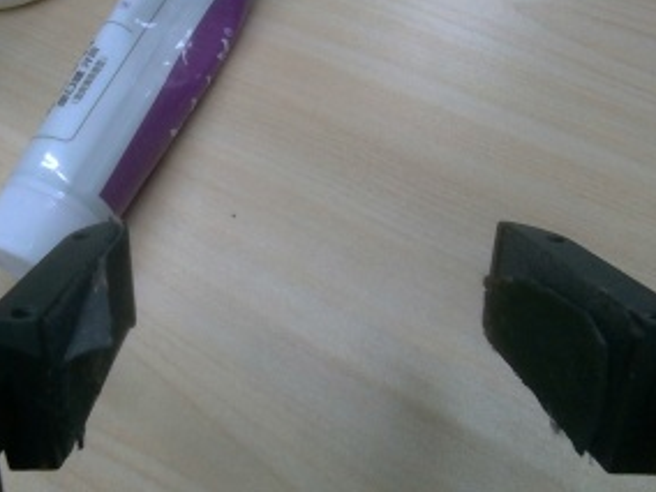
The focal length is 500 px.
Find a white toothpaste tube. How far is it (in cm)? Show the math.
Position in the image: (155, 54)
Endpoints: (79, 65), (178, 129)
Size in the image = sqrt((178 - 79)**2 + (129 - 65)**2) = 118 px
Actual size ~ 3.3 cm
Depth = focal length * actual size / size in the image = 500 * 3.3 / 118 = 14.0 cm
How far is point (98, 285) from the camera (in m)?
0.079
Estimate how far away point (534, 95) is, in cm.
17.2
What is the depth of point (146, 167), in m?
0.147
